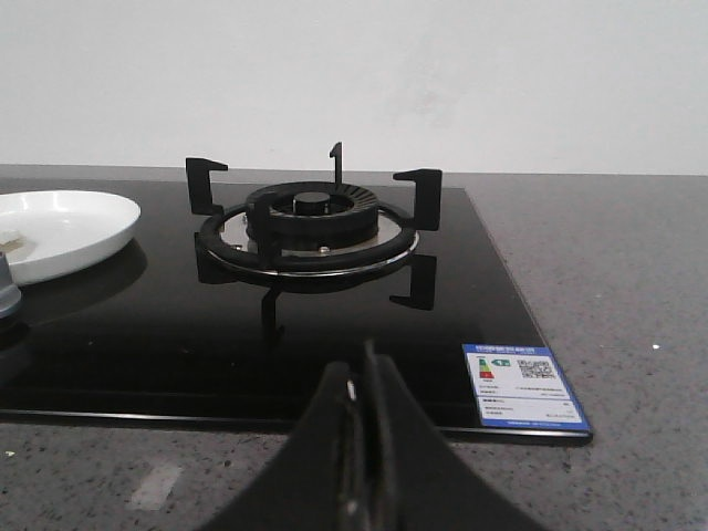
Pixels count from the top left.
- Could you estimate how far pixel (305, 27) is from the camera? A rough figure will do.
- Roughly 65 cm.
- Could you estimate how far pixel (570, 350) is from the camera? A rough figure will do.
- Roughly 31 cm.
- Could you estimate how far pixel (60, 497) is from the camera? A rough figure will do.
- Roughly 21 cm.
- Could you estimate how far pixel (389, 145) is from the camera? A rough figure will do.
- Roughly 71 cm.
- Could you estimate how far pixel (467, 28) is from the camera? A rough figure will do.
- Roughly 65 cm.
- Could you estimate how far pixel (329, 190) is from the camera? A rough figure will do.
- Roughly 48 cm.
